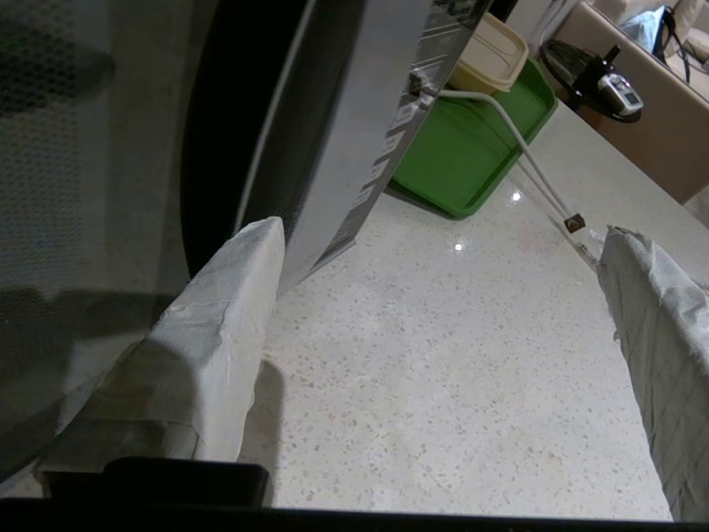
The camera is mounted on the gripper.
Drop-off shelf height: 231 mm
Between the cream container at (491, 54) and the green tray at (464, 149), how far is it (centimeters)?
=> 14.1 centimeters
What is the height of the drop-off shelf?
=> 231 mm
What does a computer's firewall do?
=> It monitors network traffic and blocks connections that its rules don't allow.
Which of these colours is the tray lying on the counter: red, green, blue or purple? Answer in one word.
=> Green
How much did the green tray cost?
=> Can't tell from the photo
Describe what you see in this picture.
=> Your two pale, wrapped gripper fingers are over a speckled white countertop, with a large silver and black appliance on the left and a green tray, a cream container and a white cable further back.
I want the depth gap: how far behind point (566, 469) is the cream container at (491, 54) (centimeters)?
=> 19.7 centimeters
